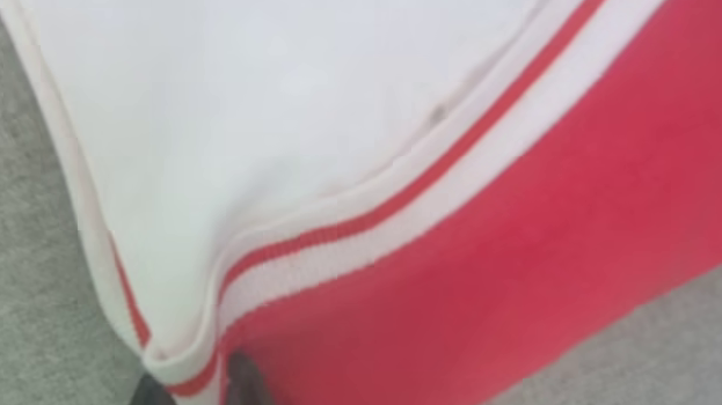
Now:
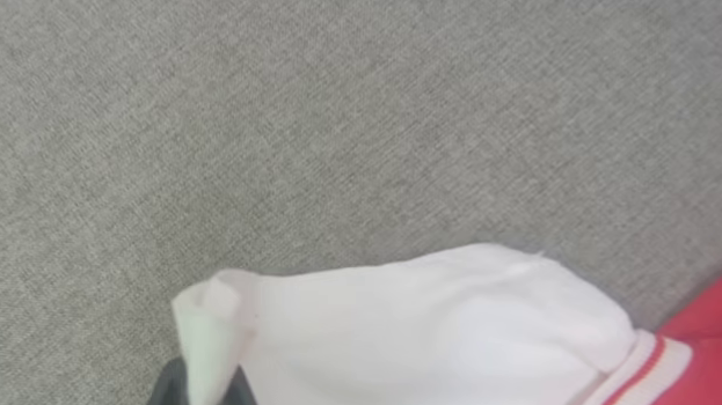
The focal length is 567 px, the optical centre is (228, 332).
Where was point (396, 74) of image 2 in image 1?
out of view
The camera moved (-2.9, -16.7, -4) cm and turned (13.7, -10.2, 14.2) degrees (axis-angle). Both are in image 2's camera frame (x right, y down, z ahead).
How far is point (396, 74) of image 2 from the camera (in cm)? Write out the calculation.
Same point in image 1: out of view, so can't triangulate
Depth by eye ≈ 17.9 cm
